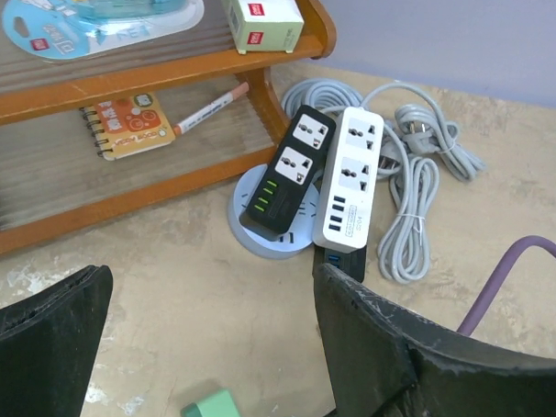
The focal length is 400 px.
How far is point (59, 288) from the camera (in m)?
0.113
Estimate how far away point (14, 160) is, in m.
0.415
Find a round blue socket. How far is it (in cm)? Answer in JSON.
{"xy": [294, 240], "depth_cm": 43.3}
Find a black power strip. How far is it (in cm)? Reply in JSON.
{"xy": [302, 150], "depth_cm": 43.5}
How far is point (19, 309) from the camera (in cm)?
9.6
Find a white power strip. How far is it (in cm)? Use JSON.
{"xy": [340, 231], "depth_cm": 40.6}
